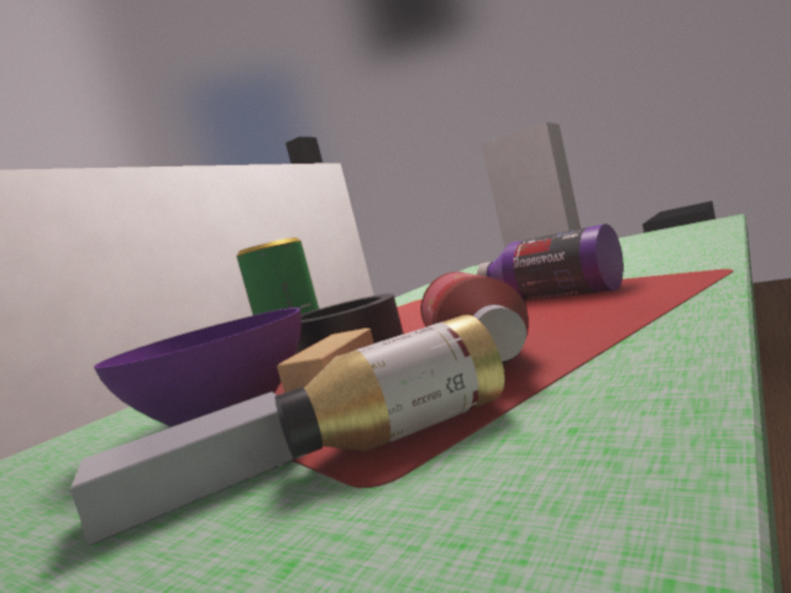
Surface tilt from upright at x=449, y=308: 33°
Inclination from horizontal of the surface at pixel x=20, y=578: 0°
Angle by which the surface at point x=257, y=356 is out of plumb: 24°
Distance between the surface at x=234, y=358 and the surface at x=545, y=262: 0.308 m
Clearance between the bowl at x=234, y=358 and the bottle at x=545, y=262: 0.227 m
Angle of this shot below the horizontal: 6°
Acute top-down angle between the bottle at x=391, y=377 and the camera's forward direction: 69°
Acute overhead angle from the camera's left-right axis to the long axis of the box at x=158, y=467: 27°
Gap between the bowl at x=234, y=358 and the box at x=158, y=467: 0.032 m
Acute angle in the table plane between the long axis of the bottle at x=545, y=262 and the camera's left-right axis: 43°
